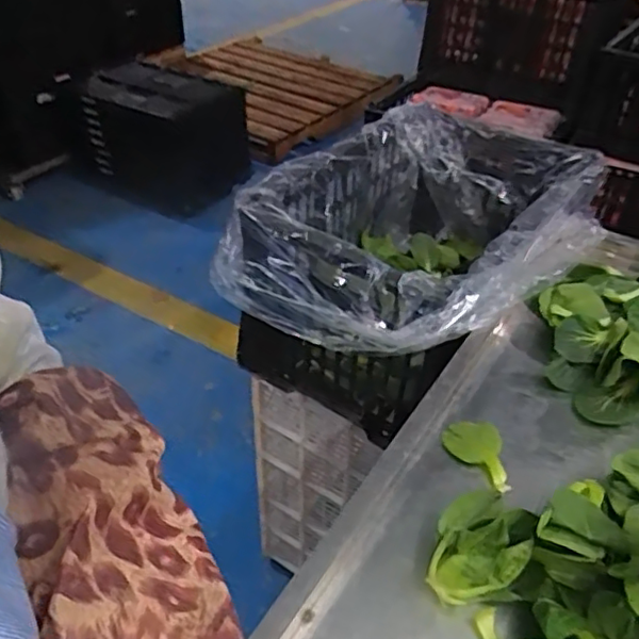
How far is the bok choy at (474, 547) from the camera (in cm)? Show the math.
Opposite edges: (481, 489), (481, 602)
True span ≈ 8.2 cm
Span in pixels = 602 − 489 = 113 px
Focal length ≈ 650 px
Depth = focal length × true span ÷ span in pixels = 650 × 8.2 ÷ 113 = 47.2 cm
